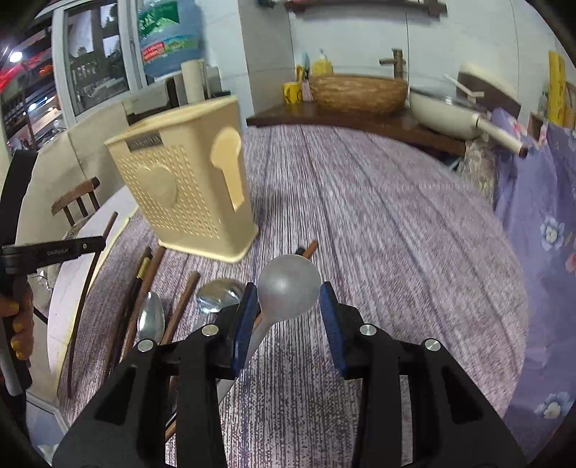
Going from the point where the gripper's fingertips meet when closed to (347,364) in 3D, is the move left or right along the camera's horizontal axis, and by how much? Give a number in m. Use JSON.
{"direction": "right", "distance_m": 0.019}

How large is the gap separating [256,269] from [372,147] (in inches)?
14.89

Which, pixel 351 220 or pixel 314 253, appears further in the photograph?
pixel 351 220

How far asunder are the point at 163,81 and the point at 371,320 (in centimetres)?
88.9

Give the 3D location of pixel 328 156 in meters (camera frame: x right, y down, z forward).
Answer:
(0.076, -0.147, 0.408)

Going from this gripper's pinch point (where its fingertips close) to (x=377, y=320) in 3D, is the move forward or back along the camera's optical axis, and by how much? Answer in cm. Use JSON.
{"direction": "forward", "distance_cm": 3.6}

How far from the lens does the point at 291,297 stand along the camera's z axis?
0.13 m

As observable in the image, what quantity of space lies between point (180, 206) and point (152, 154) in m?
0.06

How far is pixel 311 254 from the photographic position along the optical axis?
0.23 meters

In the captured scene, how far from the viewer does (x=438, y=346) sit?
0.202ft

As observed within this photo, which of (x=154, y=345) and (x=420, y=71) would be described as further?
(x=420, y=71)

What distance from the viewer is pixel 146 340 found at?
0.07 m

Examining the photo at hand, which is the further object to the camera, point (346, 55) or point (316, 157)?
point (346, 55)

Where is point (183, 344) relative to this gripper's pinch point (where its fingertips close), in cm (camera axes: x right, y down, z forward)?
(-4.0, 0.5, -6.1)

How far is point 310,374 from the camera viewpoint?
14.0 cm

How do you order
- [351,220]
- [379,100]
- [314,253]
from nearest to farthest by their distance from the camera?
1. [314,253]
2. [351,220]
3. [379,100]

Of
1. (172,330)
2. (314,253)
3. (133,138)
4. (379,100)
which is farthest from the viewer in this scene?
(379,100)

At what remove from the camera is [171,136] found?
13.7 cm

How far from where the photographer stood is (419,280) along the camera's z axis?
0.19 m

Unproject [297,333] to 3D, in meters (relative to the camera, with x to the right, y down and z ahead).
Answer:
(0.007, 0.082, 0.167)

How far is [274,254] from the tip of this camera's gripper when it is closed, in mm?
107

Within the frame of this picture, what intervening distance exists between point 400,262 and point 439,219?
0.351 feet

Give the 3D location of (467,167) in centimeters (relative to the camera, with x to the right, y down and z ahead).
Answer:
(54.5, -19.8, 49.2)

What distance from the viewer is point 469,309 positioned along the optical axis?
0.15 metres

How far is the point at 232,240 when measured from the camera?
0.710 ft

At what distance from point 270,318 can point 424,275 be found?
6.27 inches

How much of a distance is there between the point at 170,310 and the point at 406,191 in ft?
1.14
